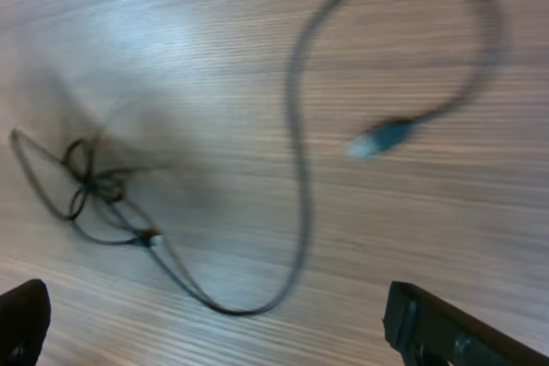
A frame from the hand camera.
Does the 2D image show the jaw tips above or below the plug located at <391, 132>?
Below
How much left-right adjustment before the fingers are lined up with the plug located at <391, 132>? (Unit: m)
Right: 0.095m
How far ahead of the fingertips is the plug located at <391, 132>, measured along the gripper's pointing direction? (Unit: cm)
12.0cm
